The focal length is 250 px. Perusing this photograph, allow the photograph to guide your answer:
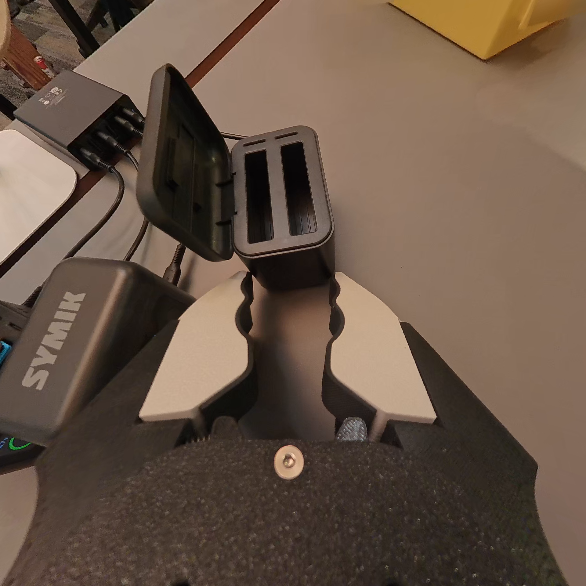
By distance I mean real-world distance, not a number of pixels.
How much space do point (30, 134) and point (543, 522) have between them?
486mm

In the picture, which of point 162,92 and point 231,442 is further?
point 162,92

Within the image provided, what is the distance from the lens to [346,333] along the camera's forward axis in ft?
0.284

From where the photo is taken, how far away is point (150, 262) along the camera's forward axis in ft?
0.588

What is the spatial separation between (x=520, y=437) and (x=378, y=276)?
3.89 inches

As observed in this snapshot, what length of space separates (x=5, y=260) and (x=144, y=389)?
0.812 feet

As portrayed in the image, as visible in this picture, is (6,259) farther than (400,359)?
Yes

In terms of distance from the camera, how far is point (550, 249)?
0.137 meters

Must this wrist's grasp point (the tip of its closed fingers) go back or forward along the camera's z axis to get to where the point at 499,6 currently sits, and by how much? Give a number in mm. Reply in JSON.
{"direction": "forward", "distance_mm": 20}

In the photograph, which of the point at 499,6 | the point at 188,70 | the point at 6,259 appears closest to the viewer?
the point at 499,6

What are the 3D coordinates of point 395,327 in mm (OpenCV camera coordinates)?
(37, 13, 90)

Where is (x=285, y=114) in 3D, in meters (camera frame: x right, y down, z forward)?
(-0.007, -0.151, 0.208)

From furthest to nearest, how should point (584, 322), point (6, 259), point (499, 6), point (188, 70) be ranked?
point (188, 70), point (6, 259), point (499, 6), point (584, 322)

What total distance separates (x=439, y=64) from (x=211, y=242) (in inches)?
9.47

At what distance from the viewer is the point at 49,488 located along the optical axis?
0.157 ft

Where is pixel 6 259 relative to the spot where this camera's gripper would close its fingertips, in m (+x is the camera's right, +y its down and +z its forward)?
(-0.237, -0.018, 0.061)

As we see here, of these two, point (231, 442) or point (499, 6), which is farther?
point (499, 6)

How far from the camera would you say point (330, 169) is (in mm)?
181

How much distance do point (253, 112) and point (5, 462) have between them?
0.277 m

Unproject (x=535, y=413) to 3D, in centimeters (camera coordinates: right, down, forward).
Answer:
(11.2, 5.6, 11.4)

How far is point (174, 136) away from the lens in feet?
0.322

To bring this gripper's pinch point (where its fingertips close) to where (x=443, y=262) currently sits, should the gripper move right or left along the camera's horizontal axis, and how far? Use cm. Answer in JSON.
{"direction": "right", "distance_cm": 9.0}

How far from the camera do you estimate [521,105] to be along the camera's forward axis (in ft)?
0.564

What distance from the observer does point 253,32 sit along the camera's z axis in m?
0.257

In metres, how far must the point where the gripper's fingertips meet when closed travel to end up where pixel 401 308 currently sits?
0.065

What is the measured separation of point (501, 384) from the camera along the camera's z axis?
12.0cm

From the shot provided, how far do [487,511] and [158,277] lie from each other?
0.436ft
